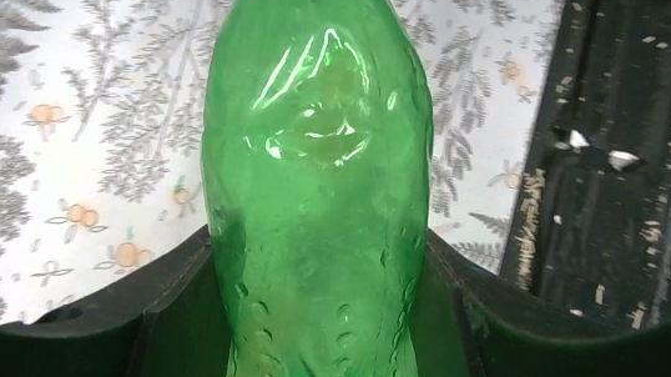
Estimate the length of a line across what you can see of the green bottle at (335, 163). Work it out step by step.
Physical size ≈ 4.9 cm
Opposite edges: (203, 163), (428, 163)
Size in pixels = 428 - 203 = 225 px
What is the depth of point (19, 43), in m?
0.281
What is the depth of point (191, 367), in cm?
9.5
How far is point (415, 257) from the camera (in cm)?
11.2
